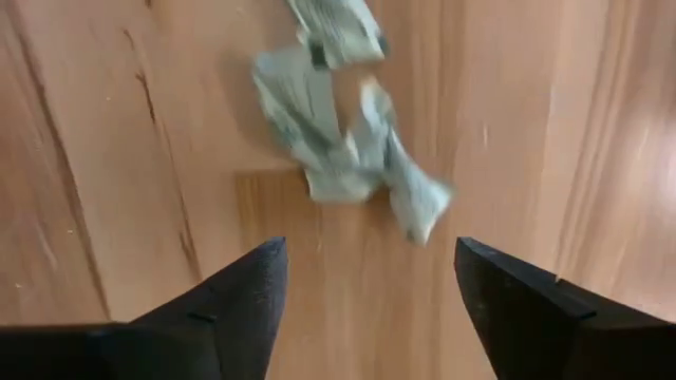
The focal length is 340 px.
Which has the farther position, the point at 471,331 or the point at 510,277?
the point at 471,331

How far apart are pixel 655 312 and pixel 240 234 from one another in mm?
192

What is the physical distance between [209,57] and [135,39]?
0.078 feet

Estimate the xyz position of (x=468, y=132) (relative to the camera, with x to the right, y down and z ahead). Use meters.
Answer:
(0.047, -0.022, 0.129)

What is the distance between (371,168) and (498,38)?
0.06m

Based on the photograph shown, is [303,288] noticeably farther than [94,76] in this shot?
Yes

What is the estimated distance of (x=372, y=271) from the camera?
0.14 metres

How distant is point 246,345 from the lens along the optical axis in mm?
73

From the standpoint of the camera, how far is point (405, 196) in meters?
0.13

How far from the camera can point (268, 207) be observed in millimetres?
130

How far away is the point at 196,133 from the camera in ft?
0.40

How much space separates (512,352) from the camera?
0.254 ft

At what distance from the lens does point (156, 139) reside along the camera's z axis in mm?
121

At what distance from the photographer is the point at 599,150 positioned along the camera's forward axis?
0.14 meters

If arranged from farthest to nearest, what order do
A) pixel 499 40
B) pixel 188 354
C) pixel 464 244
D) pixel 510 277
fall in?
pixel 499 40 > pixel 464 244 > pixel 510 277 > pixel 188 354

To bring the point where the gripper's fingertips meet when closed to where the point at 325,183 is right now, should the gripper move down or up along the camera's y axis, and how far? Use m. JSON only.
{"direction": "up", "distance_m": 0.022}

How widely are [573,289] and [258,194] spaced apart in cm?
10.0

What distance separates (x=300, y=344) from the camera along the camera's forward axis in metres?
0.15

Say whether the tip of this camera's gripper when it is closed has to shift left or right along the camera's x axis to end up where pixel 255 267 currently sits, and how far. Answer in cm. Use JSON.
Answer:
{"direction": "left", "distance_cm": 3.2}

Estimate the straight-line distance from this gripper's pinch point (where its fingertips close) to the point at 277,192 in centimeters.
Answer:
4.4

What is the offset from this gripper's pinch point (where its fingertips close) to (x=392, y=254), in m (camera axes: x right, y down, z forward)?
(0.010, 0.007, 0.031)

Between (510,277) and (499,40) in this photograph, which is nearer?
(510,277)

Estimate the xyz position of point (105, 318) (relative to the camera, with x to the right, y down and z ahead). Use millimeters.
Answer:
(-96, 51, 137)

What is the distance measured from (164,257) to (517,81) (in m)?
0.15

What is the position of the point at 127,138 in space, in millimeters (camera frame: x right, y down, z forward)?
(-76, -18, 119)

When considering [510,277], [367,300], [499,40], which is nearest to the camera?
[510,277]

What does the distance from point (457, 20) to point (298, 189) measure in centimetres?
8.2
